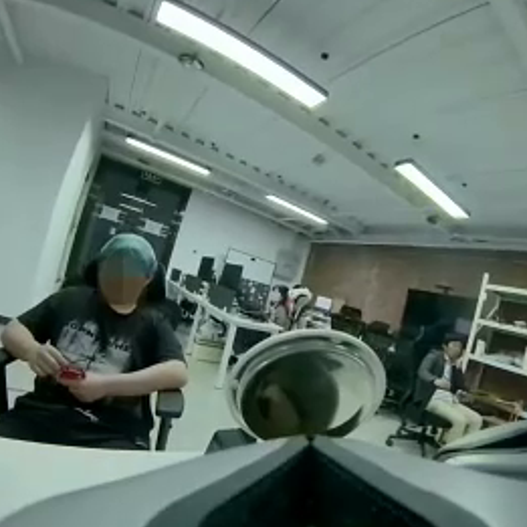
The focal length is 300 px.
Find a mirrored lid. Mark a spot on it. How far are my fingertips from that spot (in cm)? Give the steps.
Where the fingertips would meet: pixel (330, 431), depth: about 11.0 cm
Mirrored lid: pixel (307, 380), depth: about 24.3 cm
Ahead = object depth - fingertip depth = 24.3 - 11.0 = 13.3 cm
Right of the fingertips: about -0.9 cm
Down from the fingertips: about 1.9 cm
Total distance = sqrt(ahead^2 + right^2 + down^2) = sqrt(13.3^2 + (-0.9)^2 + 1.9^2) = 13.5 cm
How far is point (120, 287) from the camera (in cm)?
99.8
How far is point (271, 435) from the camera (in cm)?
25.0
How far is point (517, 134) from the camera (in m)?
2.072
